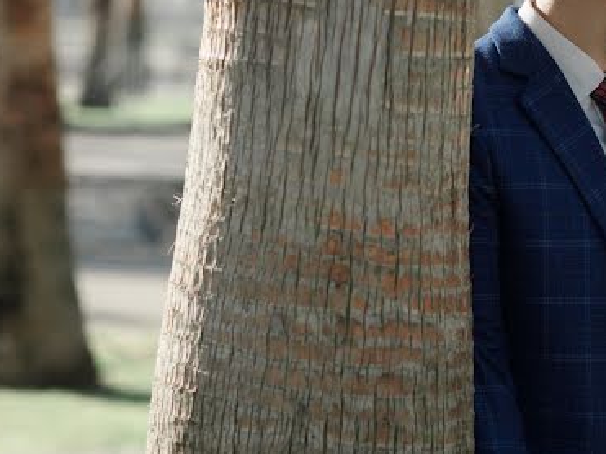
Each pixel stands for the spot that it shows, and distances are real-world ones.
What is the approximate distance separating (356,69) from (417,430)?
0.58 m

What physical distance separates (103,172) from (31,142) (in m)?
10.3

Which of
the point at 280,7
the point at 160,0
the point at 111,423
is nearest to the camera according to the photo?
the point at 280,7

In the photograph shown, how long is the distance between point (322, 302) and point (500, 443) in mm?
440

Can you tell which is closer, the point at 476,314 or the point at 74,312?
the point at 476,314

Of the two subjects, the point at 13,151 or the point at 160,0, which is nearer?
the point at 13,151

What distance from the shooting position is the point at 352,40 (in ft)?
10.8

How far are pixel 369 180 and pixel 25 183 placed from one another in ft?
29.1

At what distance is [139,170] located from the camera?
24.3 metres

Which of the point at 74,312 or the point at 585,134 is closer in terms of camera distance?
the point at 585,134

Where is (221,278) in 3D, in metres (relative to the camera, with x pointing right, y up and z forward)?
(-0.13, -0.08, 3.36)

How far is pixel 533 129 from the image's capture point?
12.1 feet

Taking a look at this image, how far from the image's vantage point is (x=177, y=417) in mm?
3421

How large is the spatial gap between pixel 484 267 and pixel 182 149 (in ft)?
83.3

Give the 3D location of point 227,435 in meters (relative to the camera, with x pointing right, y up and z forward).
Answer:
(-0.12, -0.33, 3.35)

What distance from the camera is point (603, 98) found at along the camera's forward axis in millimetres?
3774

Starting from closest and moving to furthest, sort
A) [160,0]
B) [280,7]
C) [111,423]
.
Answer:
[280,7] < [111,423] < [160,0]

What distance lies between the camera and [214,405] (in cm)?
336

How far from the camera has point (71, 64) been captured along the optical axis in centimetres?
4687

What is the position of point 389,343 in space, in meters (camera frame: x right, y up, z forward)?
(0.14, -0.19, 3.32)

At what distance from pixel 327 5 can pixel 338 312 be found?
0.48 meters

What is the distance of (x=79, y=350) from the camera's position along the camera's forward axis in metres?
12.3

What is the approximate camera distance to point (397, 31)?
10.8ft
